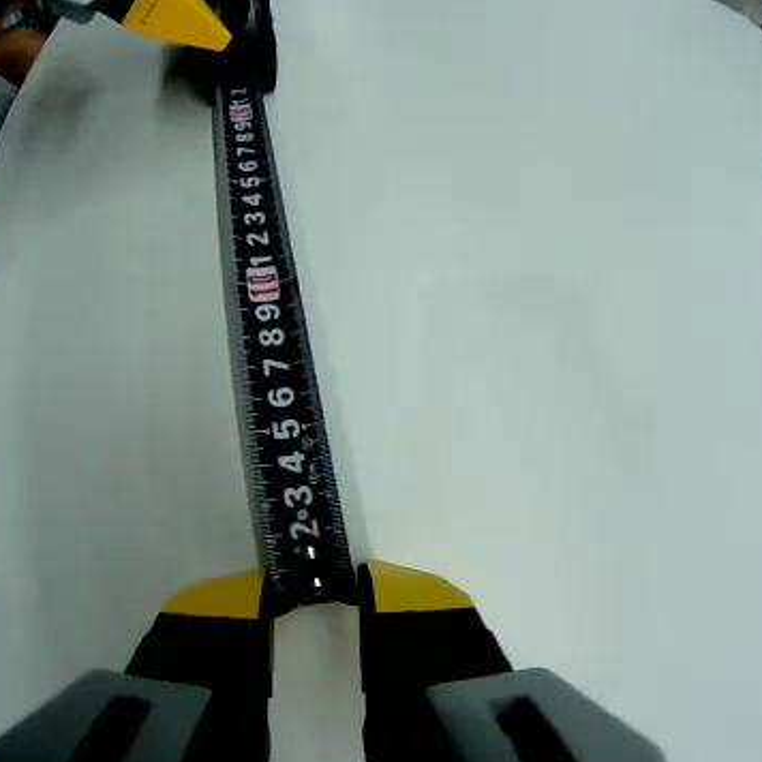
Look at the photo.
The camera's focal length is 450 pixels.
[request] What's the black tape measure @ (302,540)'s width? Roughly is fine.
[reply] 23mm
